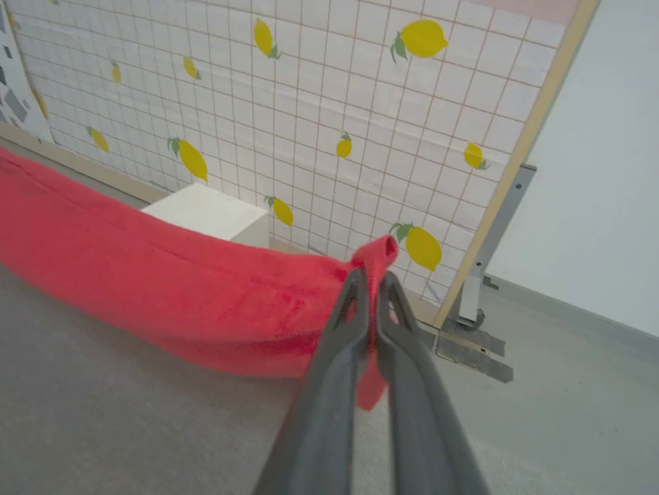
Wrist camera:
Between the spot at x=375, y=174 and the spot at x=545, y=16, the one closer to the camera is the spot at x=545, y=16.
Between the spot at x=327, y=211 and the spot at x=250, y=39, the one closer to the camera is the spot at x=250, y=39.
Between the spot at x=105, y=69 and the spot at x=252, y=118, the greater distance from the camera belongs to the spot at x=105, y=69.
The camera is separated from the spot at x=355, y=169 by 657 mm.
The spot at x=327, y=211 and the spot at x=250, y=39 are 348 mm apart.
